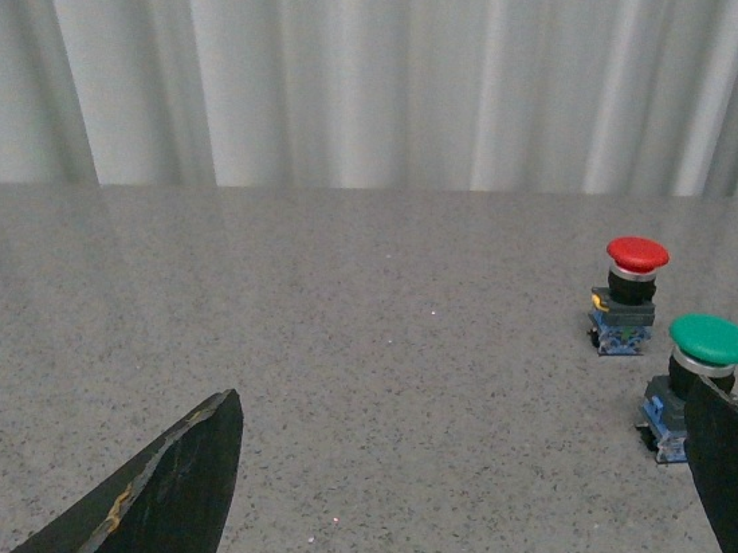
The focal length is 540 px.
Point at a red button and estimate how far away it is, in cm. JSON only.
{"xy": [636, 254], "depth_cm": 33.9}
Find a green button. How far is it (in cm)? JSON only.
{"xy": [707, 338], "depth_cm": 26.2}
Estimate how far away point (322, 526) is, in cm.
25.2
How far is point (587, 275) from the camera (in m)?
0.477
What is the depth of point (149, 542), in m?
0.069
